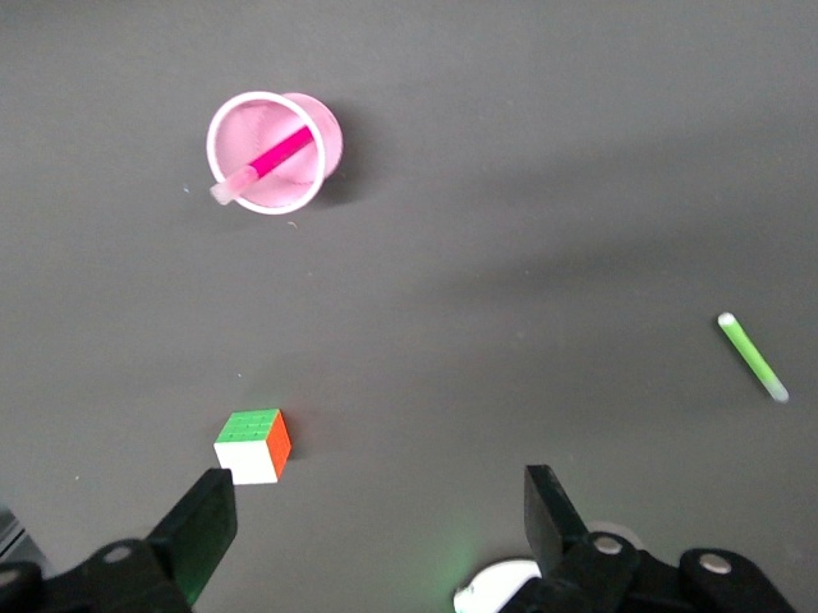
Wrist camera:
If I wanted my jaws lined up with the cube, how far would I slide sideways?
166 millimetres left
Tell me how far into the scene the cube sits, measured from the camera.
546 millimetres
